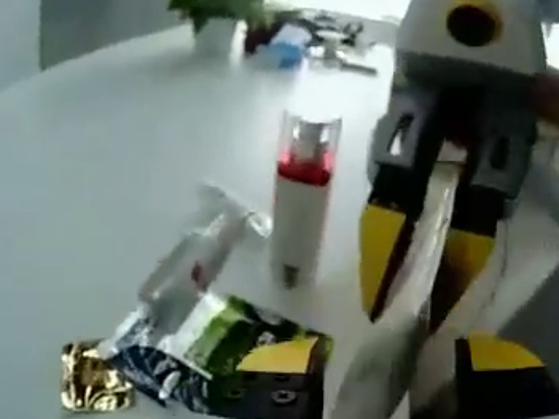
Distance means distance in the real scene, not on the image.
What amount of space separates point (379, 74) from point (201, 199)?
2.841 ft

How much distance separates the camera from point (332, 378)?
226 mm

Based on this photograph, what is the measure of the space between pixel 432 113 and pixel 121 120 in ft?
1.883

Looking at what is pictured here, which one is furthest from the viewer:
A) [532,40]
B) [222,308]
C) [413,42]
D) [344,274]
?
[344,274]

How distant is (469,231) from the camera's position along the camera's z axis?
0.121 metres

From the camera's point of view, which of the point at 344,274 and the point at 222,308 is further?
the point at 344,274

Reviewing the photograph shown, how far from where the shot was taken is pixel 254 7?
92.5 centimetres

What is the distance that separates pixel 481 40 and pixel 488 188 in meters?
0.071

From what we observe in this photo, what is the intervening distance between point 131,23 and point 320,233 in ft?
9.546

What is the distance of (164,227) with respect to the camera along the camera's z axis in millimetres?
352

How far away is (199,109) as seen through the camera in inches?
24.59

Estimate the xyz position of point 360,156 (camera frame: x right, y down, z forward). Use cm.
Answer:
(12.5, -8.2, 51.1)

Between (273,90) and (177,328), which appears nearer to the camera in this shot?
(177,328)

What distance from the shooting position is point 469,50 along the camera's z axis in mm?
124

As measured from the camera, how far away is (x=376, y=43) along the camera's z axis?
1.628 metres

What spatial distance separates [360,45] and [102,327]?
58.78 inches

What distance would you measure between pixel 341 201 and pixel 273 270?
0.164m

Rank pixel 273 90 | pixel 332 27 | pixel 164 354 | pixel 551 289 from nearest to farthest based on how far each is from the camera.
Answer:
1. pixel 551 289
2. pixel 164 354
3. pixel 273 90
4. pixel 332 27

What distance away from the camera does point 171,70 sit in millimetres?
847

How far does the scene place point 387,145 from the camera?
155 millimetres

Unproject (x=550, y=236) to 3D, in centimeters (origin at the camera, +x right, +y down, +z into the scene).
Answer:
(21.0, 2.4, 20.3)

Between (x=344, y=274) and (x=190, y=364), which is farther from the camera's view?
(x=344, y=274)

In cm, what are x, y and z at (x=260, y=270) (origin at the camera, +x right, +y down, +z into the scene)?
(-1.9, 5.6, 31.4)
